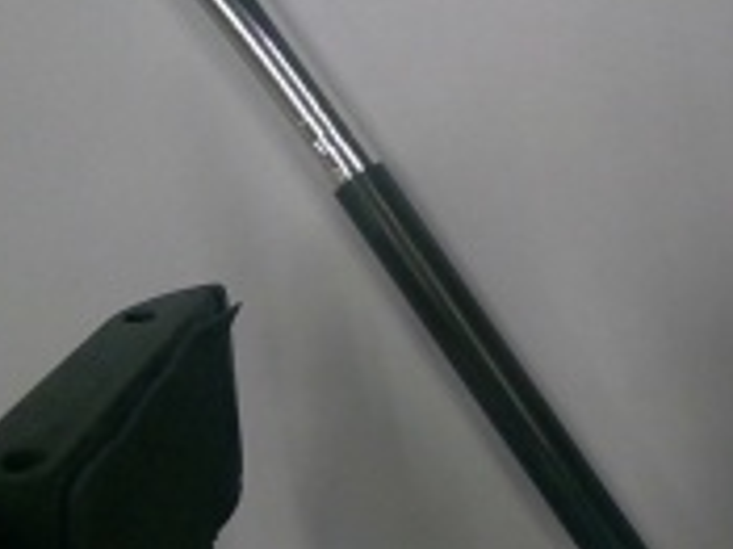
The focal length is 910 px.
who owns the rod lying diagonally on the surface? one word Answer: Unknown
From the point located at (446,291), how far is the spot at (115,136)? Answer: 1.9 inches.
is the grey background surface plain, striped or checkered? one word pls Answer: Plain
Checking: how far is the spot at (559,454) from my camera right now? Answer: 4.5 inches.
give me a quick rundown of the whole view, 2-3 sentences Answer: A thin rod runs diagonally from the top left to the bottom right over a plain grey surface, with a shiny silver upper section and a dark lower section. A dark gripper finger with two holes in it pokes in from the bottom left. The gripper isn't touching the rod, and the image is a bit blurry.
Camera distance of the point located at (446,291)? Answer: 4.5 inches.
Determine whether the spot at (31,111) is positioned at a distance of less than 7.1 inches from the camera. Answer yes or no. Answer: Yes.
